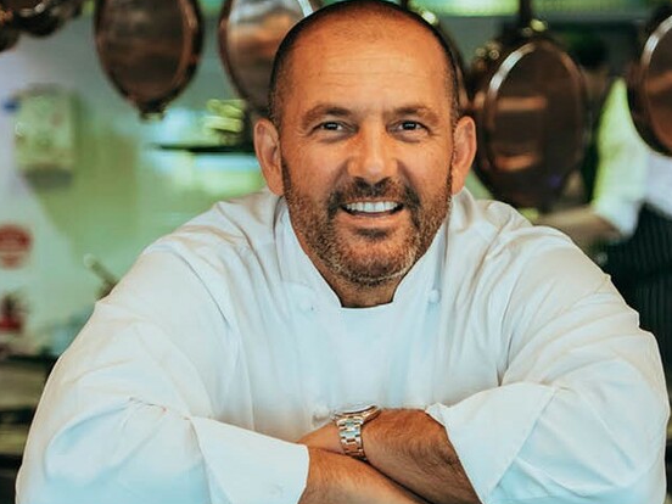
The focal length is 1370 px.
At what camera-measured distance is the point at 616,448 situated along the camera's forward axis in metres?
1.70

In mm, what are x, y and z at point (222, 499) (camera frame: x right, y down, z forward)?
(-132, 287, 1588)

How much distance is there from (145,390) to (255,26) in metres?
1.41

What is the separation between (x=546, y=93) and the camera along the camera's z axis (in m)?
3.04

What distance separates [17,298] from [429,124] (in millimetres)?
3393

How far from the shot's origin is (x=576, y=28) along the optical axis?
18.2 ft

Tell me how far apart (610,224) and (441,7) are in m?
1.07

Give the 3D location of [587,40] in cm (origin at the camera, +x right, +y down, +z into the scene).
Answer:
(84, -71, 456)

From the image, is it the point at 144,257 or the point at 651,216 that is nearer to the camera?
the point at 144,257

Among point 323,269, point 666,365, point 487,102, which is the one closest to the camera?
point 323,269

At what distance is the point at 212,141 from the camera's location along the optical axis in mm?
4889

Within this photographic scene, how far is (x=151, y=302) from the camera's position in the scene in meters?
1.92

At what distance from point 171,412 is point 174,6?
1566 millimetres

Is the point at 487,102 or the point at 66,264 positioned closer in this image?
the point at 487,102

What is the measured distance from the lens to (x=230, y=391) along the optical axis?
2.07 metres

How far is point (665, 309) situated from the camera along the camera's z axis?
477 cm

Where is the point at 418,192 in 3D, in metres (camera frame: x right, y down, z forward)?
(0.11, -0.08, 1.90)

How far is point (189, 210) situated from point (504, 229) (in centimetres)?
310

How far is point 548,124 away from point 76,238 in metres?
2.49

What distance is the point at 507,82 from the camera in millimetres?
3015

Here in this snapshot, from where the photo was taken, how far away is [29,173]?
5.07 m

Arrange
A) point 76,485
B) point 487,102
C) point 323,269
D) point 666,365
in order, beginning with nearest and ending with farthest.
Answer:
point 76,485 < point 323,269 < point 487,102 < point 666,365

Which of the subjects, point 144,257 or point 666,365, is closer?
point 144,257
